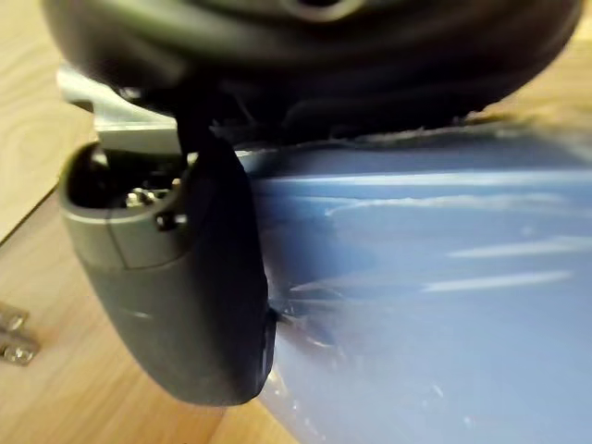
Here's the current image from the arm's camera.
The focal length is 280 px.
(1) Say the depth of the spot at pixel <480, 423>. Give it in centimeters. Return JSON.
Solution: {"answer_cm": 8.8}
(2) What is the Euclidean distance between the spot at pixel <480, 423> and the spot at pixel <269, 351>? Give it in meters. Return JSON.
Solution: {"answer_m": 0.071}
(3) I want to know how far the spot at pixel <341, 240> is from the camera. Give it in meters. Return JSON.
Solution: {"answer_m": 0.067}
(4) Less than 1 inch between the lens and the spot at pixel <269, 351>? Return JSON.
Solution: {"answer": false}
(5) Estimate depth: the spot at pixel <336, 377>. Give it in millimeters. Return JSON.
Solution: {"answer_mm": 116}
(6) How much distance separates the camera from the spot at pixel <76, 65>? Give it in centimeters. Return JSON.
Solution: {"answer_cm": 4.1}
